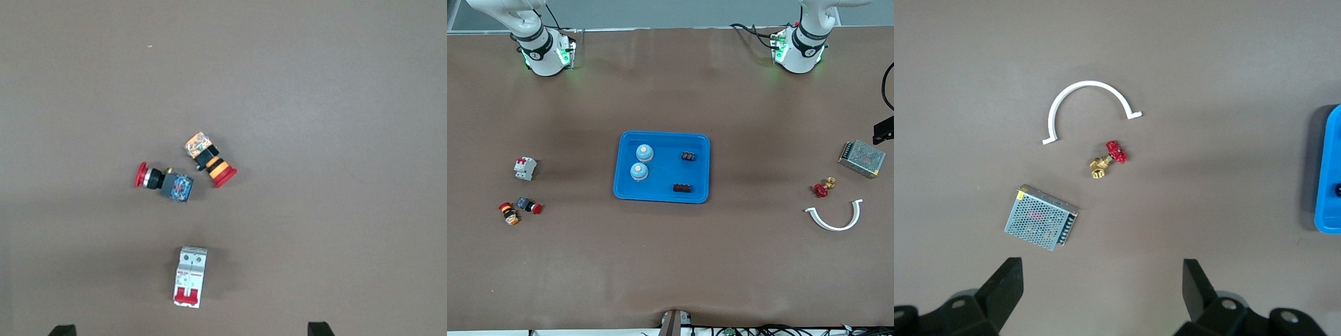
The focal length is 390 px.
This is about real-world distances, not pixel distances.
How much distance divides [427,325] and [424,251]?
0.374 ft

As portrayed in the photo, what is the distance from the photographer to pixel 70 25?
55.6 cm

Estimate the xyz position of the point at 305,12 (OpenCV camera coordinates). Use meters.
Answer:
(0.113, -0.215, 0.551)

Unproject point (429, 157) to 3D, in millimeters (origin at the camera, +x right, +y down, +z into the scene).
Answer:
(294, -14, 560)

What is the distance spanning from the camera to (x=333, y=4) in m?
0.551

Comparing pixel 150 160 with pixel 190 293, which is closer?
pixel 190 293

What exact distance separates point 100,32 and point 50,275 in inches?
14.41

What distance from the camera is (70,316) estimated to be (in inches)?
22.80

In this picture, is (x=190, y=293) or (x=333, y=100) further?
(x=333, y=100)

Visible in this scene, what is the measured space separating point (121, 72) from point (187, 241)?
261 mm

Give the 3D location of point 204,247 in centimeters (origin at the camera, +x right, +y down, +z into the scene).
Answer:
(-2.8, 11.8, 57.1)

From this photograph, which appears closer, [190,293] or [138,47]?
[190,293]

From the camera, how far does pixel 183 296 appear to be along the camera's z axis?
20.02 inches

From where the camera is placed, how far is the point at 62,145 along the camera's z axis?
0.565m

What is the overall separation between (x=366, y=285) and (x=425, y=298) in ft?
0.295

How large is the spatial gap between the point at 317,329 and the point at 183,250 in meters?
0.414

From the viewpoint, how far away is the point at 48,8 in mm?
555

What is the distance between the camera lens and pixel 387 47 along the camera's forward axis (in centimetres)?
55.3

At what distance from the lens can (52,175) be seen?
568 millimetres

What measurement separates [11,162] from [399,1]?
23.50 inches

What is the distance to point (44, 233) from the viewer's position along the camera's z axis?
0.573 m
